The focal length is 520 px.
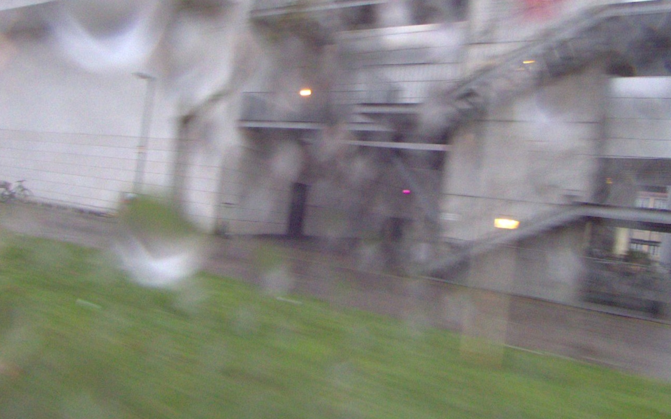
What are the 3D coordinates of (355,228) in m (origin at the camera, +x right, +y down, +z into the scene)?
(1.10, 1.02, 28.42)

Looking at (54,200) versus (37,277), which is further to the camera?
(54,200)

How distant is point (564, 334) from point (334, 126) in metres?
11.1

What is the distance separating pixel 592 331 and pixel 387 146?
1255 cm

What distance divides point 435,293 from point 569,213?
3448 mm

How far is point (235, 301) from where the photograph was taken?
22.4ft

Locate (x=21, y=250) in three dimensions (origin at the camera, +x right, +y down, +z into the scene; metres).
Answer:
(-5.47, 0.69, 9.08)

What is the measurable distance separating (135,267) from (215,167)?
36.6 ft

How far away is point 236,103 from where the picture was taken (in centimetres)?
1980

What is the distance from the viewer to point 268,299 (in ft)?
24.2

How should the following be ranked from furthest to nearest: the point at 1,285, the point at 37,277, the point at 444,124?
the point at 444,124 > the point at 37,277 > the point at 1,285

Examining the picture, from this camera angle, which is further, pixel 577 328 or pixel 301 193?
pixel 301 193

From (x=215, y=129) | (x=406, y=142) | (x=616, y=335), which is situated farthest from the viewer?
(x=215, y=129)

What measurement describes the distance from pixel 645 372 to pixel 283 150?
1813 cm

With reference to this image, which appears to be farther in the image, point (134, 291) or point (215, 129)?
point (215, 129)

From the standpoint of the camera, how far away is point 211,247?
14890 mm

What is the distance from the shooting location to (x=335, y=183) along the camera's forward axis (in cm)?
2626

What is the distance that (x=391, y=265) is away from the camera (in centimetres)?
1551

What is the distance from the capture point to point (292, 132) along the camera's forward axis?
66.9ft

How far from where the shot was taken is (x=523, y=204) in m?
13.6

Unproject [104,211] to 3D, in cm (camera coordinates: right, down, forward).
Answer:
(-979, 9, 2209)

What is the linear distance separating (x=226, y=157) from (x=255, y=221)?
3042mm

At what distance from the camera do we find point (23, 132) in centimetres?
2673
